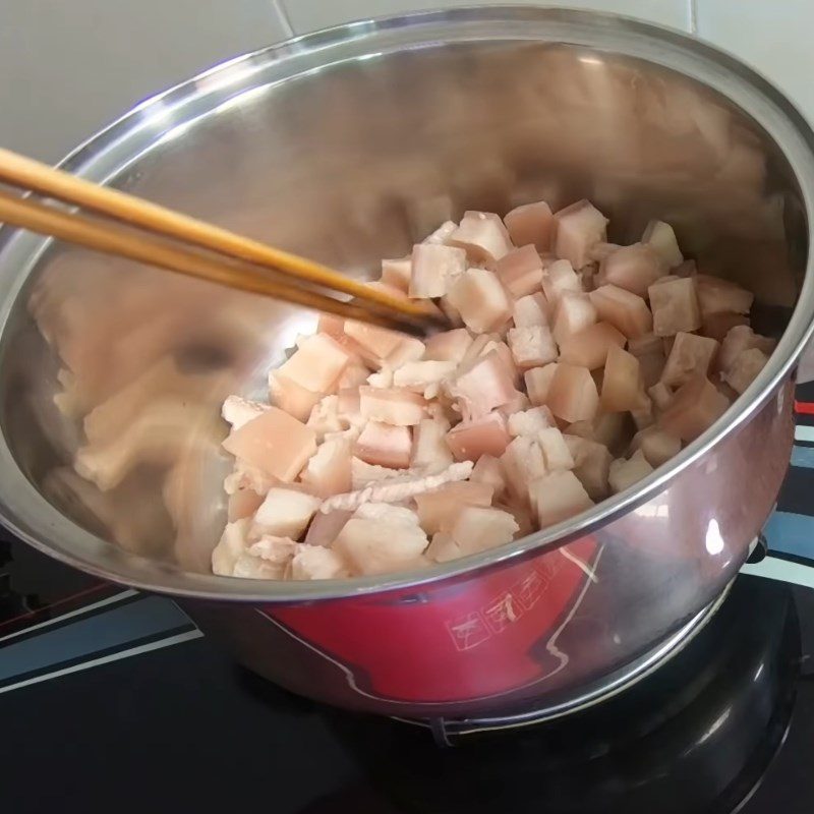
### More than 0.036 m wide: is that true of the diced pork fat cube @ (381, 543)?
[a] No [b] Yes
a

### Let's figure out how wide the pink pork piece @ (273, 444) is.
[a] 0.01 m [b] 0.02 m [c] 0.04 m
b

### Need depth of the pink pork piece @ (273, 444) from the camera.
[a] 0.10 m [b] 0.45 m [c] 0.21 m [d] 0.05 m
b

